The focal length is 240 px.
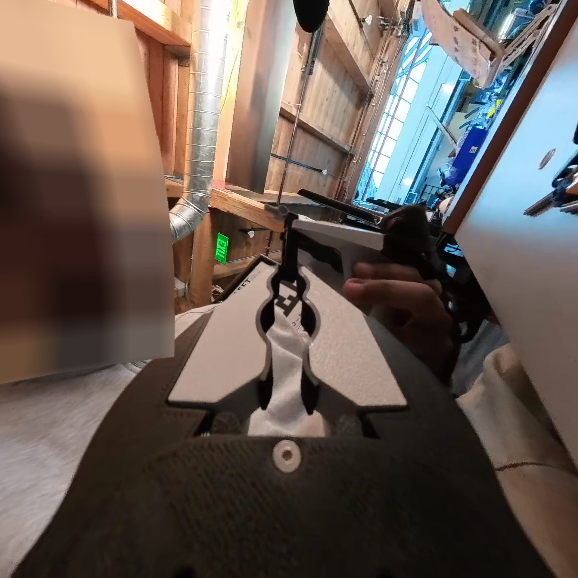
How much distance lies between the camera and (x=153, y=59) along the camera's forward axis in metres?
2.148

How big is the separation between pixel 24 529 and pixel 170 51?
3.225 metres

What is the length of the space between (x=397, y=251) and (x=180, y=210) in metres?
2.426

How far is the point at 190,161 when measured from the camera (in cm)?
211.2

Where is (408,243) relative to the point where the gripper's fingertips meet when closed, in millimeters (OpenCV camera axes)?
(86, -18, 21)

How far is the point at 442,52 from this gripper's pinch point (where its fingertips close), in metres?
7.047

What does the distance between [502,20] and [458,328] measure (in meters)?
6.451

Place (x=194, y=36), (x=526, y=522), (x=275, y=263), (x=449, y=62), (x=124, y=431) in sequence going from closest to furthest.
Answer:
(x=124, y=431) → (x=526, y=522) → (x=275, y=263) → (x=194, y=36) → (x=449, y=62)

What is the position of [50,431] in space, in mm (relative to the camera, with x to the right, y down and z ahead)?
(-170, 102, 173)

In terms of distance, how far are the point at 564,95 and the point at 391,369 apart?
0.395m

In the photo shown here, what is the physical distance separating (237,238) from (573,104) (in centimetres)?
397.1

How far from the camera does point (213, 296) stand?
3465mm

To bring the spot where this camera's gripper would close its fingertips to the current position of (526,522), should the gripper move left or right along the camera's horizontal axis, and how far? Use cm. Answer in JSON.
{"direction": "right", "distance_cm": 9.9}

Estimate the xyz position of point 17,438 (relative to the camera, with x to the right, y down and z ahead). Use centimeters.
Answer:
(-18.3, 10.1, 16.4)

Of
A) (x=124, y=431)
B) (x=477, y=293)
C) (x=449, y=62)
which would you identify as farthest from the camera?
(x=449, y=62)

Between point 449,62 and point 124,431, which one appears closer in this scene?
point 124,431

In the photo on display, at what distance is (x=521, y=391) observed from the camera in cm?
16.7

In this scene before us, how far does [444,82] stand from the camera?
4.712m

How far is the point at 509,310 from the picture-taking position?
13.5 cm

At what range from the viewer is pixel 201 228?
9.095 feet

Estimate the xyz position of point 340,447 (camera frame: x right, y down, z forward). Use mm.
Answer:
(11, 34, 51)

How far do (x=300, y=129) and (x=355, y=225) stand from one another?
423.2 centimetres

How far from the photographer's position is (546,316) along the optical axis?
0.330 ft

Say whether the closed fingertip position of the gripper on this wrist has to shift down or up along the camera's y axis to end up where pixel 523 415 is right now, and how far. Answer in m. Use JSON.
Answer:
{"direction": "down", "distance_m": 0.090}

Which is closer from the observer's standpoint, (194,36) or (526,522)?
(526,522)

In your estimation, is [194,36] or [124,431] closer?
[124,431]

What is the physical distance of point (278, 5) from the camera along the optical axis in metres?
2.037
